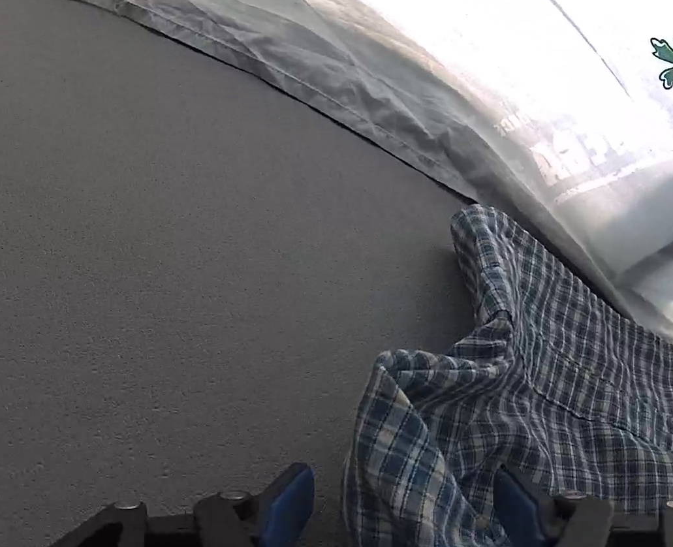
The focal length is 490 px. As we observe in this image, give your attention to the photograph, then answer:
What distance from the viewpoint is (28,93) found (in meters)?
0.21

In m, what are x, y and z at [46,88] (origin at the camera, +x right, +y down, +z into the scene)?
(-0.159, -0.106, 0.218)

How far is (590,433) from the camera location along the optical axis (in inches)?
8.35

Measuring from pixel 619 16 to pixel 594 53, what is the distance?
28 mm

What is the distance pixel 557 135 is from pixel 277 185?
0.560ft

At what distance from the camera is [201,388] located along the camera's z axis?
0.17 metres

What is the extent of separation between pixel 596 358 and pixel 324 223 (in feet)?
0.54

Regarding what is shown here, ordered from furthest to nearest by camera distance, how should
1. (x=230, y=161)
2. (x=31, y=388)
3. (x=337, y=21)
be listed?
1. (x=337, y=21)
2. (x=230, y=161)
3. (x=31, y=388)

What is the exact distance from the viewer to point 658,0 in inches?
7.27

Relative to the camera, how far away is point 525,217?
0.957 feet

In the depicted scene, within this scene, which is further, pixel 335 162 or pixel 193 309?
pixel 335 162

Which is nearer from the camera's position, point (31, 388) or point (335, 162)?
point (31, 388)

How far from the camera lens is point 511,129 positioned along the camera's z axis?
287 mm

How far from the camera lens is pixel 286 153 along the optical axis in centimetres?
25.4

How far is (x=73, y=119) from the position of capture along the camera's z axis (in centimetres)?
21.4

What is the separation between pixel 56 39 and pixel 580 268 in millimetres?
365

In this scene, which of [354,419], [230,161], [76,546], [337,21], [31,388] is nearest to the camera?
[76,546]

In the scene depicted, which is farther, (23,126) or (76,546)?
(23,126)

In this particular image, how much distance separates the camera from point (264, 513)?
92 mm

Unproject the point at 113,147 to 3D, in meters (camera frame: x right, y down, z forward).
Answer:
(-0.107, -0.063, 0.214)

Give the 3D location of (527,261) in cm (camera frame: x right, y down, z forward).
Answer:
(10.3, -0.9, 25.4)

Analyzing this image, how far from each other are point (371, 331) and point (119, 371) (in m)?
0.11

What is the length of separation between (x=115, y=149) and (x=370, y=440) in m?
0.18
